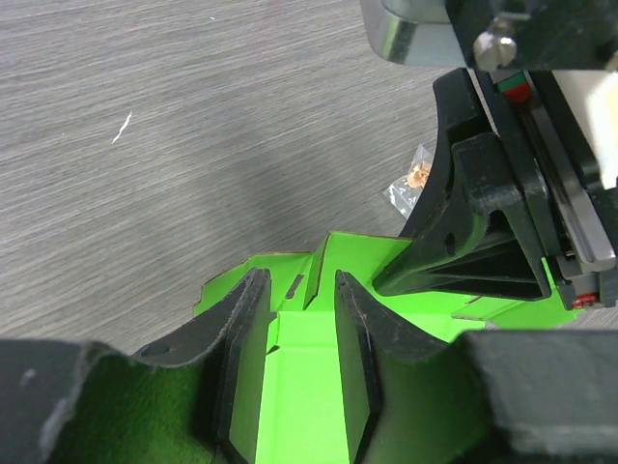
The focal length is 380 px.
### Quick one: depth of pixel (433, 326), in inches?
Around 10.6 in.

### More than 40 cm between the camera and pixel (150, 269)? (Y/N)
N.

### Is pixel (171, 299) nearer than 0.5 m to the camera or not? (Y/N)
Y.

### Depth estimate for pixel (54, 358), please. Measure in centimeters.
Around 3.3 cm.

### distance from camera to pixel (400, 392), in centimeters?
Around 5.0 cm.

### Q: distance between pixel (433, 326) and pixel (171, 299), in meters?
Around 0.180 m.

